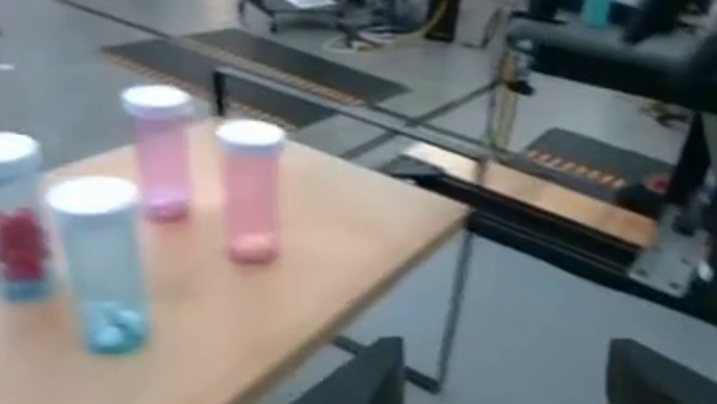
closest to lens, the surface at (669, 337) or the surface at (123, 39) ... surface at (669, 337)
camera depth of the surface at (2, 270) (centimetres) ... 26.5
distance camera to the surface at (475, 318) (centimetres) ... 50.4
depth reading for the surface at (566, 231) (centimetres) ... 61.4
